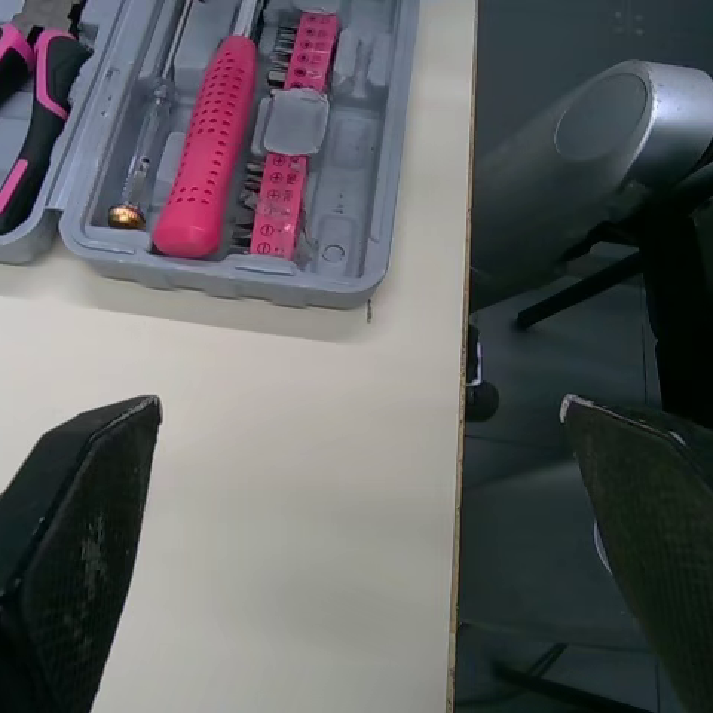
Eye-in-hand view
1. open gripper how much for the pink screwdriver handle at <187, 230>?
Around 2.0 centimeters, I'd say.
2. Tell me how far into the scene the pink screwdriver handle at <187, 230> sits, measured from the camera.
Maybe 20.6 centimeters.
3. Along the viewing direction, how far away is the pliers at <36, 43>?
Somewhere near 24.2 centimeters.
